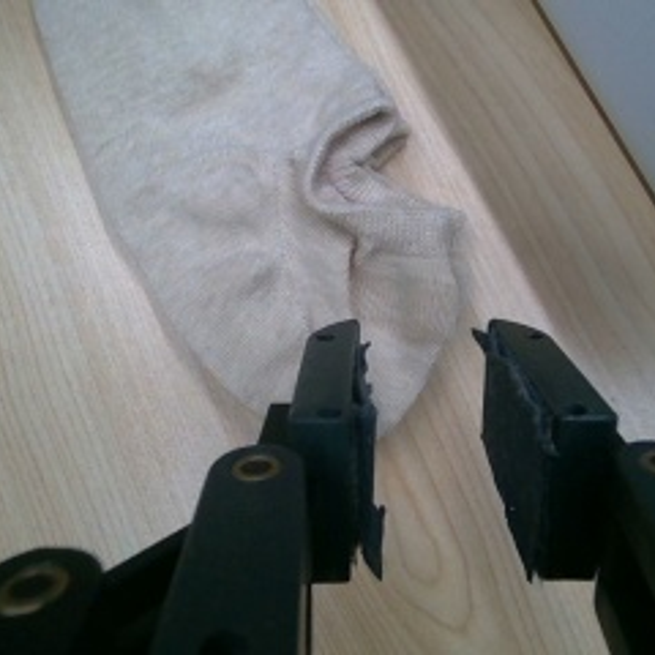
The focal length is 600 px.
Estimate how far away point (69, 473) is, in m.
0.158
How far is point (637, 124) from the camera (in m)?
0.162
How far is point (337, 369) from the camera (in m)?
0.087
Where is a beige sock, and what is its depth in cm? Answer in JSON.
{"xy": [238, 129], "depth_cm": 17.7}
